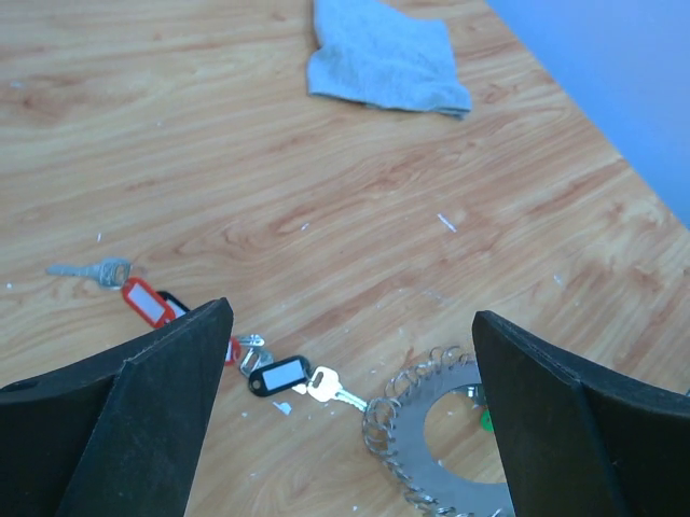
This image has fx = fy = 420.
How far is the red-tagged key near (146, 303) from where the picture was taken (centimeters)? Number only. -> 30.2
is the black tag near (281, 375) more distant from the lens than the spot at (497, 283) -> No.
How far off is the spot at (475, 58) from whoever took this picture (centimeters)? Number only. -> 61.3
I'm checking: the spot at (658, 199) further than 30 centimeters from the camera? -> Yes.
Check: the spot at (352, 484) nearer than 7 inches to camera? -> No.
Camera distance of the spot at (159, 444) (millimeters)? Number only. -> 97
